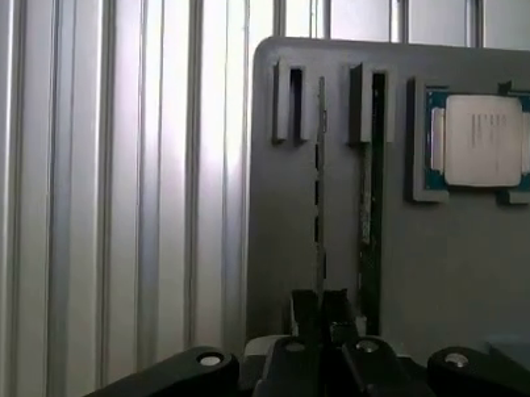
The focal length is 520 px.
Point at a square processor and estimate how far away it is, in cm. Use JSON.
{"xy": [479, 140], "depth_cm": 23.6}
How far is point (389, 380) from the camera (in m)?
0.094
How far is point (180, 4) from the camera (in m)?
0.247
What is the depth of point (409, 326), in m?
0.243
